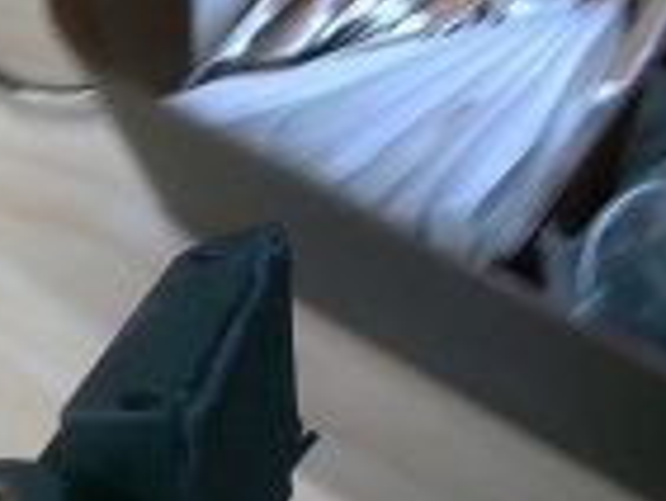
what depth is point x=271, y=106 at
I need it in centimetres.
20.3 cm

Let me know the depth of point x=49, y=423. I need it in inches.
9.3 in

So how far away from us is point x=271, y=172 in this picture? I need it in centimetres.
18.7 cm

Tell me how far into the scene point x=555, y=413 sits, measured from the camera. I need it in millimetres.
190 mm

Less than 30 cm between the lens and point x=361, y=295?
yes

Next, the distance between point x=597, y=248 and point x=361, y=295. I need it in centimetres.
5.4 cm

